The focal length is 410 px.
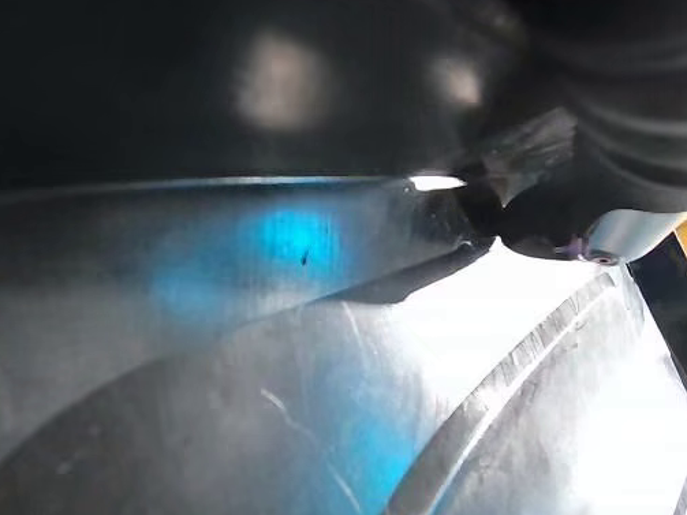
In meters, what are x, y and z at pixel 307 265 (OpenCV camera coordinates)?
(-0.007, 0.002, 0.081)

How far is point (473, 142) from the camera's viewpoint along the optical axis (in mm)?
72

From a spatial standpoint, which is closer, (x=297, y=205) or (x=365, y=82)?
(x=365, y=82)

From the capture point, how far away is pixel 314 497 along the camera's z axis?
0.230 ft

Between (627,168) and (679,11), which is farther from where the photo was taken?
(627,168)

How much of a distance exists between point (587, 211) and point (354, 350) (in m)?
0.053

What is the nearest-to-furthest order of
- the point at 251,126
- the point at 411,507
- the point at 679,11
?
the point at 679,11, the point at 251,126, the point at 411,507

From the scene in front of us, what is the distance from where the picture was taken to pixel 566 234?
0.085 metres

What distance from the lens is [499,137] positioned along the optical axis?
0.070 metres

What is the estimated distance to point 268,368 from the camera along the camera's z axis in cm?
7.3

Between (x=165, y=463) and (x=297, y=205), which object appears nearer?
(x=165, y=463)

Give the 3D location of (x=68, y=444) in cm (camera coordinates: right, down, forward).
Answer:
(-3.6, 2.4, 5.6)

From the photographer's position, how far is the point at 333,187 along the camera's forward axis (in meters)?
0.085

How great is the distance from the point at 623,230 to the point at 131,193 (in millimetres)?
86

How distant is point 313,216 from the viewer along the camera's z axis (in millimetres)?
83

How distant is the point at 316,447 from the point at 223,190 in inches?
1.89

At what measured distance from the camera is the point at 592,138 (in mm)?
60

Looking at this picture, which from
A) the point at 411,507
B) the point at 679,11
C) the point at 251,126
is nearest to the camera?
the point at 679,11

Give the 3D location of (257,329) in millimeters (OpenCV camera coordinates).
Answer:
(-15, 13, 74)

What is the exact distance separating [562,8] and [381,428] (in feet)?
0.239

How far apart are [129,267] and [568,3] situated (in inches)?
2.55

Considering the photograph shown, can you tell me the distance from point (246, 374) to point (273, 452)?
0.044ft

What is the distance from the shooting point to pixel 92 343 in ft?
0.199
